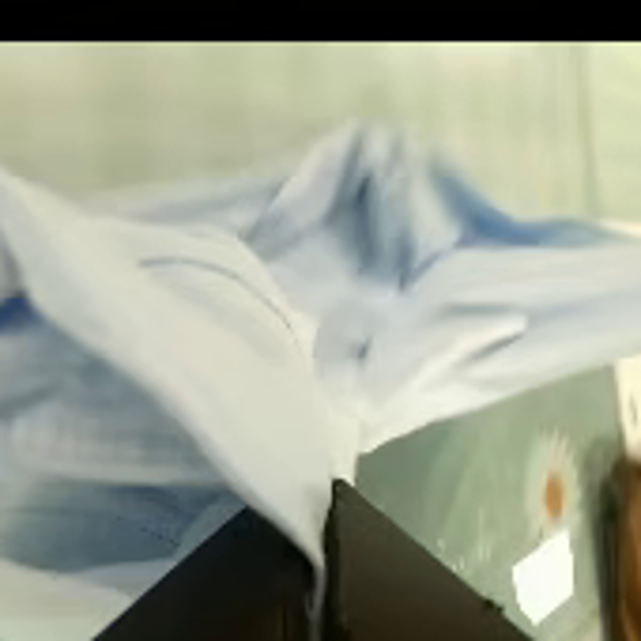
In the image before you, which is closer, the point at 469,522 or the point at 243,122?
the point at 243,122

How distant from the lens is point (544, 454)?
816 millimetres

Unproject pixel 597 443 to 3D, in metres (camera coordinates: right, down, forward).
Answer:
(0.280, 0.124, 0.907)

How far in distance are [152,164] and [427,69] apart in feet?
0.96

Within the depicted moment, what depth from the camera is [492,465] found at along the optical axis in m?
0.74

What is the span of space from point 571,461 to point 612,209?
0.28 meters

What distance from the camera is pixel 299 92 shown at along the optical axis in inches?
22.93

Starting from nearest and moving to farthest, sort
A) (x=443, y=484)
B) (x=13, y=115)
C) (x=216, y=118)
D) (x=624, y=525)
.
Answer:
(x=13, y=115) → (x=216, y=118) → (x=443, y=484) → (x=624, y=525)

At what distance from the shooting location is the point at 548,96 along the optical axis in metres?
0.86

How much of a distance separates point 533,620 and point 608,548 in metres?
0.17

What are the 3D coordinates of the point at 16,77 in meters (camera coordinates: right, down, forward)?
(-0.139, -0.111, 0.423)

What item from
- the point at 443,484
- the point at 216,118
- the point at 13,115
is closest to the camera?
the point at 13,115

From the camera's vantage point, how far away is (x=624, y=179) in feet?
3.24

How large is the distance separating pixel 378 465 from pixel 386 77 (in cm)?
27.7

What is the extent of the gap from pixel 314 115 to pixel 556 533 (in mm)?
451

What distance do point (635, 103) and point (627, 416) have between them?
0.36m

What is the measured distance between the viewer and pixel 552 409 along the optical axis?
836mm

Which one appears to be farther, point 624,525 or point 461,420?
point 624,525

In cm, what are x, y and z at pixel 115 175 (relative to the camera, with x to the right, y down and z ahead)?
(-10.5, -7.4, 46.8)

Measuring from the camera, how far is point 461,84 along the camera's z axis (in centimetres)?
73.8

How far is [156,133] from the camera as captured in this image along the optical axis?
0.49 metres

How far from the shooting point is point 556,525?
81.6 cm

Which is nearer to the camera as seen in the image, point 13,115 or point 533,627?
point 13,115
